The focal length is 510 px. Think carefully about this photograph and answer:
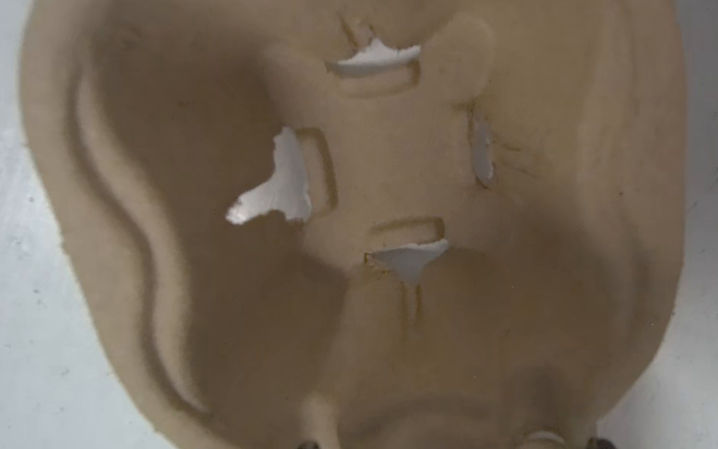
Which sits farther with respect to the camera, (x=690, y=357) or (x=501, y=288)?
(x=690, y=357)

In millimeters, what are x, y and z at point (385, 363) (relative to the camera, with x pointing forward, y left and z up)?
(106, -7, -26)

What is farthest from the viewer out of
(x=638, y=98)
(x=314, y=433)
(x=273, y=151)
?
(x=273, y=151)

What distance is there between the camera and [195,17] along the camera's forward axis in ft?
0.295

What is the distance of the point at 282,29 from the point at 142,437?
0.378ft

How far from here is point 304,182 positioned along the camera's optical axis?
0.425 ft

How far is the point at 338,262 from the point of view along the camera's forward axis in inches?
5.04

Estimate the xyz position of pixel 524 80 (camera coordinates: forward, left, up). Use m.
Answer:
(0.098, -0.034, 0.027)

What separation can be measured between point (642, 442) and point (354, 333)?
0.318 ft

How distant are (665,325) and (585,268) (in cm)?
1.7

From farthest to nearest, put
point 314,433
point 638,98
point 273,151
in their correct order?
1. point 273,151
2. point 314,433
3. point 638,98

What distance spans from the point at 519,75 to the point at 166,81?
6.6cm

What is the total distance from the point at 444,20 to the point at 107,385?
4.98 inches

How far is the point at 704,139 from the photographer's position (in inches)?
4.69

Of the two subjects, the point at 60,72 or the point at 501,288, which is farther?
the point at 501,288

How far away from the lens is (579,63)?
0.082 meters

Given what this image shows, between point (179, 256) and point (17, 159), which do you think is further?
point (17, 159)

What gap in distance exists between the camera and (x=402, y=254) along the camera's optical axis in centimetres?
12.7

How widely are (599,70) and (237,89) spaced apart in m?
0.070

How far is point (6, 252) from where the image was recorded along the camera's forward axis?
0.143 meters

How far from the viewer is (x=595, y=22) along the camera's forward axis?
0.076 m

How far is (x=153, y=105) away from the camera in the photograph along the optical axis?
0.091m

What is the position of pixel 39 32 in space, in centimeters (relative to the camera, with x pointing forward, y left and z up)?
(8.1, 4.6, 2.7)
